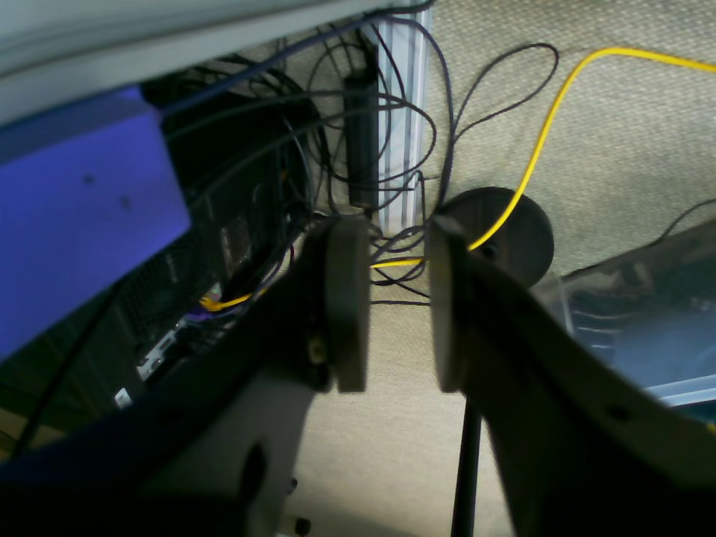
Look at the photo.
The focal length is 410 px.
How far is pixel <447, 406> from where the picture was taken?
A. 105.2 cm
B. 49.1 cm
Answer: A. 105.2 cm
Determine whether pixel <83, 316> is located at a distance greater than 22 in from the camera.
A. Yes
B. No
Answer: B. No
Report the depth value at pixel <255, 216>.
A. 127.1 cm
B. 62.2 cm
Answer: B. 62.2 cm
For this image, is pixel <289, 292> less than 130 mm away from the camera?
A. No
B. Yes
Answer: B. Yes
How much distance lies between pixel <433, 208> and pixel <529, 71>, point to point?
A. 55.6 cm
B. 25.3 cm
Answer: B. 25.3 cm
